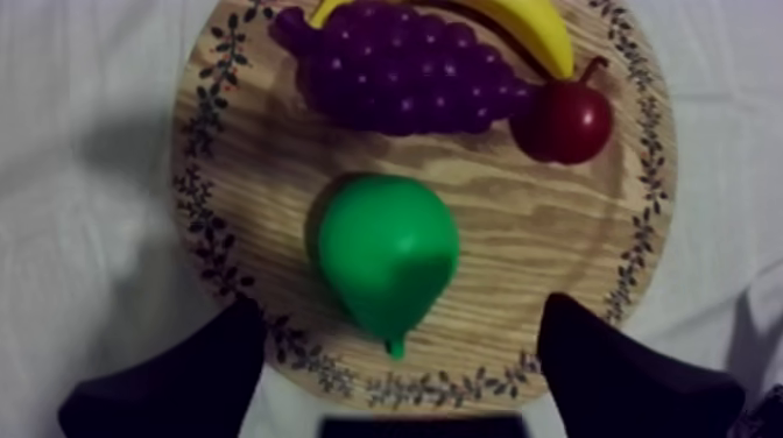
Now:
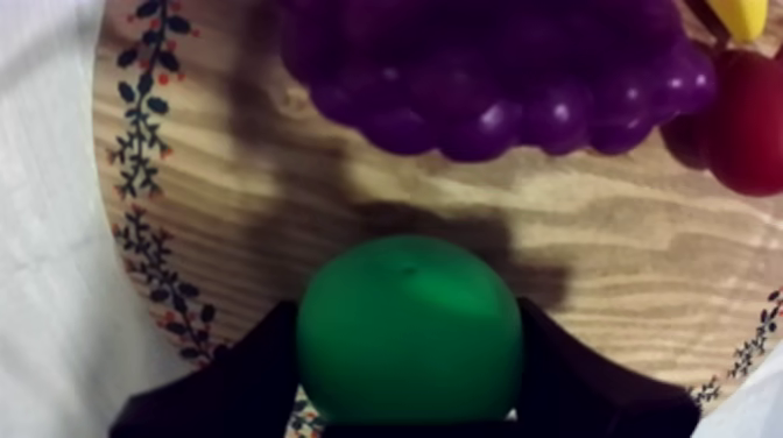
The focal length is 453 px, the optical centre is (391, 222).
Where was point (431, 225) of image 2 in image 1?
hidden
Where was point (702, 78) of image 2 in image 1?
[522, 91]
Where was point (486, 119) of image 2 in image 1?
[405, 103]
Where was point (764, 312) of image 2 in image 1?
[621, 268]
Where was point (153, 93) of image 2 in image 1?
[219, 96]
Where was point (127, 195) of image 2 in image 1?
[189, 155]
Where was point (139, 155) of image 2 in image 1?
[203, 131]
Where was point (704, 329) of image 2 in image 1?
[573, 277]
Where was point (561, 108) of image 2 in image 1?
[440, 99]
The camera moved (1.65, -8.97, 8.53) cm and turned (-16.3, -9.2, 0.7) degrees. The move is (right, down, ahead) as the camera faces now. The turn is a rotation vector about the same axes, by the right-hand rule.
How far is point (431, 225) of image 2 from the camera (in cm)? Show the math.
In image 1: hidden, so can't triangulate
Depth by eye ≈ 14.9 cm
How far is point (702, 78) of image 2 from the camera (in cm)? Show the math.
In image 1: (522, 91)
Lens distortion: too large to triangulate
Depth by eye ≈ 9.6 cm
